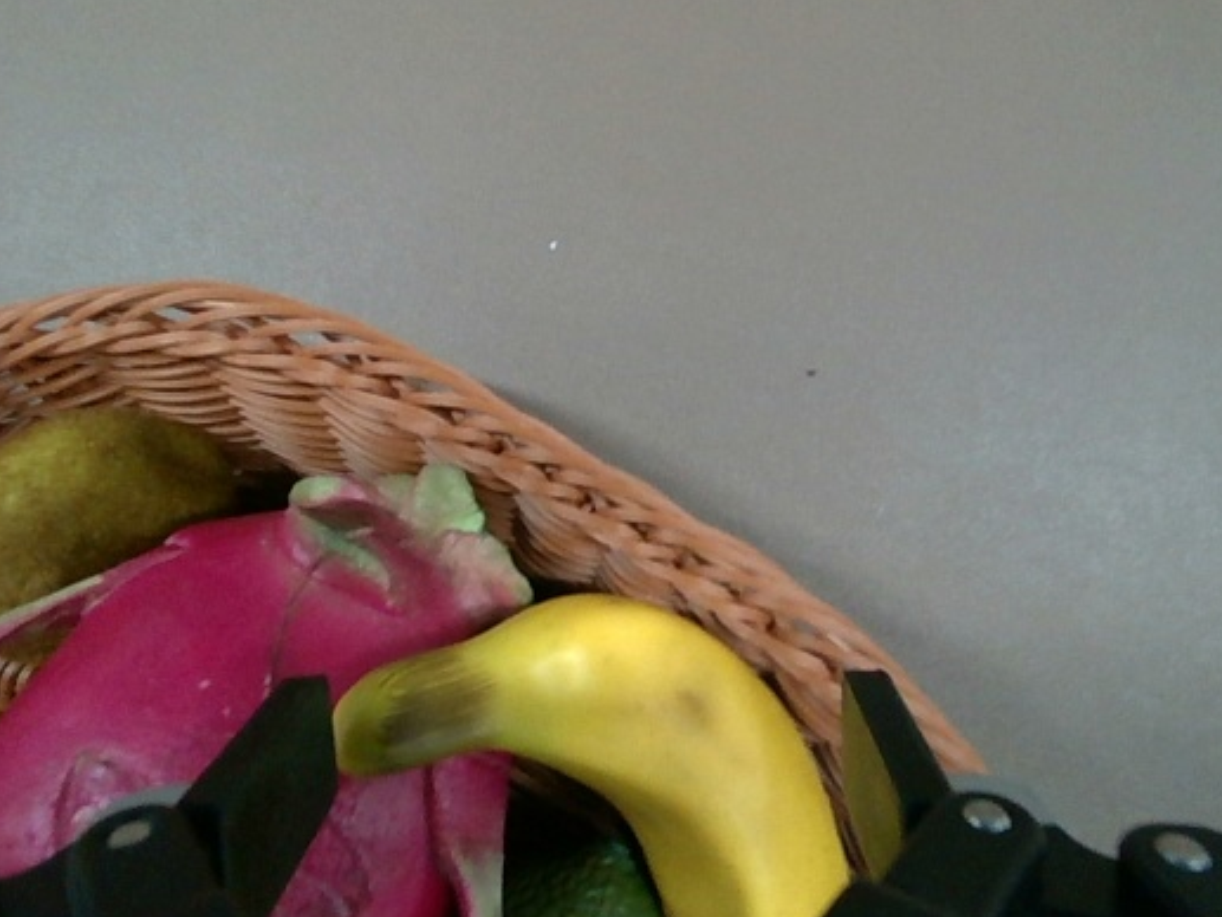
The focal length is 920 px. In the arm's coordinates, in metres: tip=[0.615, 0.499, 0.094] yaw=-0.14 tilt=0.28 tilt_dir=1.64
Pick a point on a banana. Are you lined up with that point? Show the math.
Banana: pixel (618, 738)
Spot straight below the gripper: (593, 687)
Offset right in the picture ≈ 0.005 m
Offset up in the picture ≈ -0.010 m
Picture right, in the arm's axes = (cos(yaw), sin(yaw)) = (cos(-0.14), sin(-0.14)) = (0.990, -0.140)
Picture up, in the arm's axes = (-sin(yaw), cos(yaw)) = (0.140, 0.990)
Move = offset right * picture right + offset up * picture up = 0.005 * (0.990, -0.140) + (-0.010) * (0.140, 0.990) = (0.004, -0.011) m
Target = tip + move = (0.615, 0.499) + (0.004, -0.011) = (0.619, 0.488) m
Distance to move = sqrt(0.004^2 + (-0.011)^2) = 0.012 m
Lined up (within 0.02 m)? 0.012 < 0.02, so yes
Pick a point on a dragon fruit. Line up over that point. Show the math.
Dragon fruit: pixel (147, 670)
Spot straight below the gripper: (593, 687)
Offset right in the picture ≈ -0.078 m
Offset up in the picture ≈ 0.005 m
Picture right, in the arm's axes = (cos(yaw), sin(yaw)) = (cos(-0.14), sin(-0.14)) = (0.990, -0.140)
Picture up, in the arm's axes = (-sin(yaw), cos(yaw)) = (0.140, 0.990)
Move = offset right * picture right + offset up * picture up = -0.078 * (0.990, -0.140) + 0.005 * (0.140, 0.990) = (-0.077, 0.016) m
Target = tip + move = (0.615, 0.499) + (-0.077, 0.016) = (0.538, 0.515) m
Distance to move = sqrt((-0.077)^2 + 0.016^2) = 0.079 m
Already lined up (within 0.02 m)? 0.079 >= 0.02, so no
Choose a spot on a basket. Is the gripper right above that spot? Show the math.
Basket: pixel (358, 386)
Spot straight below the gripper: (593, 687)
Offset right in the picture ≈ -0.055 m
Offset up in the picture ≈ 0.061 m
Picture right, in the arm's axes = (cos(yaw), sin(yaw)) = (cos(-0.14), sin(-0.14)) = (0.990, -0.140)
Picture up, in the arm's axes = (-sin(yaw), cos(yaw)) = (0.140, 0.990)
Move = offset right * picture right + offset up * picture up = -0.055 * (0.990, -0.140) + 0.061 * (0.140, 0.990) = (-0.046, 0.068) m
Target = tip + move = (0.615, 0.499) + (-0.046, 0.068) = (0.569, 0.567) m
Distance to move = sqrt((-0.046)^2 + 0.068^2) = 0.082 m
Lined up (within 0.02 m)? 0.082 >= 0.02, so no
